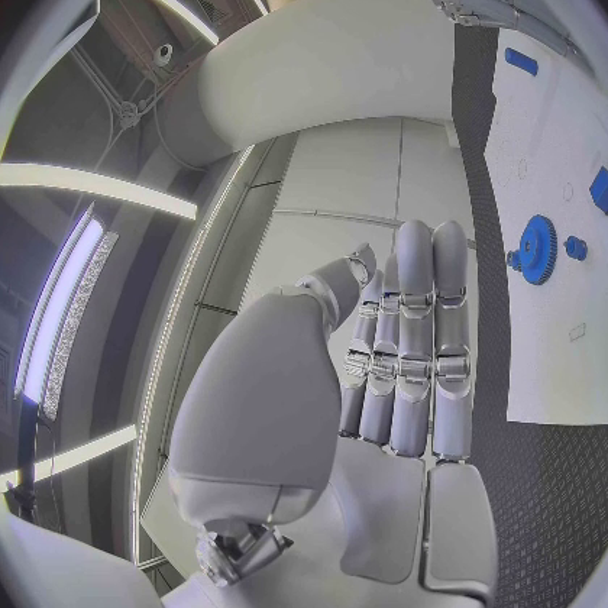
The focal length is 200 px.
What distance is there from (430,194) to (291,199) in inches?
36.00

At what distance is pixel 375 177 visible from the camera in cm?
112.7

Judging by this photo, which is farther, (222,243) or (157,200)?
(222,243)

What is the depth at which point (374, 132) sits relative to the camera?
4.003 ft

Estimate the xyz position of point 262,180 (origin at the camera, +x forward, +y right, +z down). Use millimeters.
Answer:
(2146, -498, -1167)

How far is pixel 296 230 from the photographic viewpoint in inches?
48.81

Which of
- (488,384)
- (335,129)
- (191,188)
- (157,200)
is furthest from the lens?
(191,188)

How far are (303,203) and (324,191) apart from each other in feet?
0.52

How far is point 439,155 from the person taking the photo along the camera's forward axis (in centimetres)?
101.4

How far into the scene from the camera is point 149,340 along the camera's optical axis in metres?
1.25

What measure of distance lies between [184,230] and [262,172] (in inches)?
44.03

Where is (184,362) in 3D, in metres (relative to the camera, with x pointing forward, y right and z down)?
(1.699, -1.175, 0.435)

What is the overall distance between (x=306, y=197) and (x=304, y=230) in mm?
218

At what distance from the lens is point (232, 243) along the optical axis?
1.97 meters

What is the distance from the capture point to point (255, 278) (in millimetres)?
1274

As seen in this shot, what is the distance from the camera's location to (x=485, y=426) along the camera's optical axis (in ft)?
0.66

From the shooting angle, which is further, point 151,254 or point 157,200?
point 151,254
